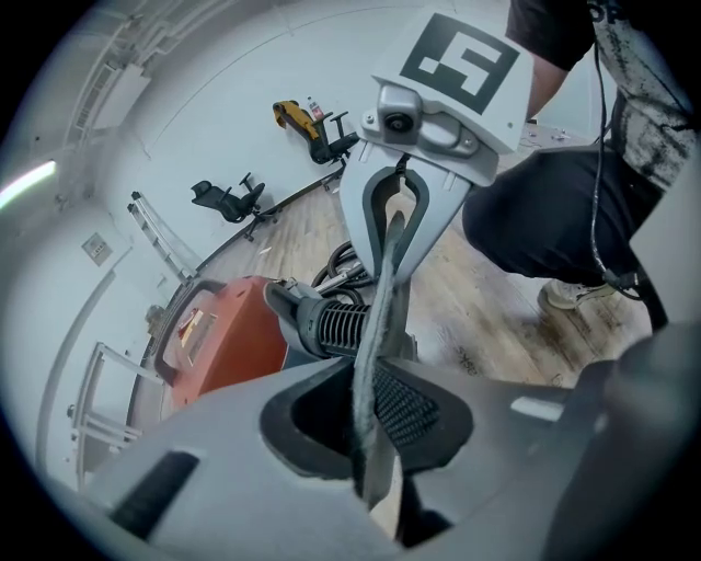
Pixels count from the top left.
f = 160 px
What's the range from the camera to pixel (291, 197)?
A) 218.5 centimeters
B) 138.8 centimeters
C) 88.1 centimeters
Answer: A
What depth does the camera see the bag at (382, 296) at?
A) 13.3 centimeters
B) 6.5 centimeters
Answer: A
From this vantage point, how far off is the inlet at (334, 324)?
A) 14.7 centimeters
B) 9.7 centimeters
Answer: A
What is the depth value of pixel (280, 227)?
A) 375.4 centimeters
B) 172.2 centimeters
C) 36.2 centimeters
D) 79.0 centimeters
Answer: B
closer one? pixel (287, 210) / pixel (471, 172)
A) pixel (471, 172)
B) pixel (287, 210)
Answer: A
Calculate the distance from the inlet at (334, 324) to pixel (287, 210).
A) 446.9 centimeters
B) 228.9 centimeters
C) 1703.4 centimeters
D) 872.5 centimeters
Answer: B
Seen from the camera, which is farther off, pixel (496, 290) or pixel (444, 218)?
A) pixel (496, 290)
B) pixel (444, 218)
Answer: A
Please report the distance between the lens and pixel (408, 148).
A) 18.1 centimeters
B) 9.7 centimeters
Answer: B
